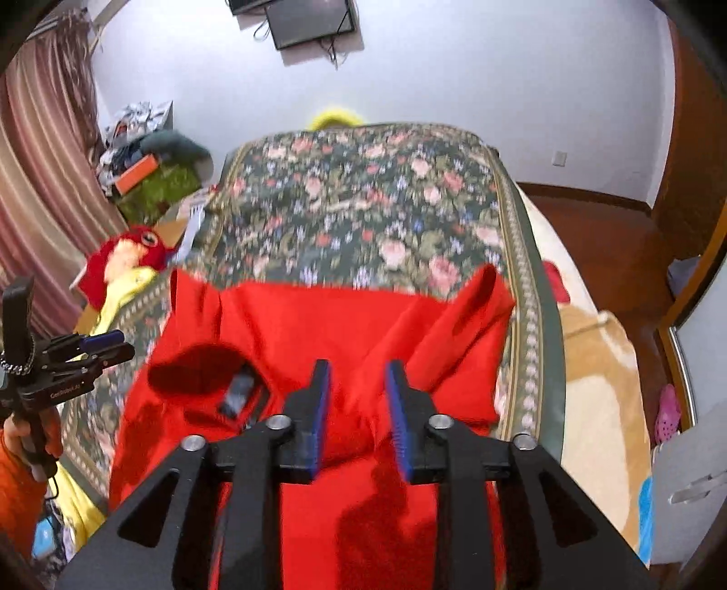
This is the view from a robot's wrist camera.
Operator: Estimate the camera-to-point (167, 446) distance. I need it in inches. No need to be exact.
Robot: 9 inches
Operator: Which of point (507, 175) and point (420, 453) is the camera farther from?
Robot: point (507, 175)
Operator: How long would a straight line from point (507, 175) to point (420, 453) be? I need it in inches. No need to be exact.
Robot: 26 inches
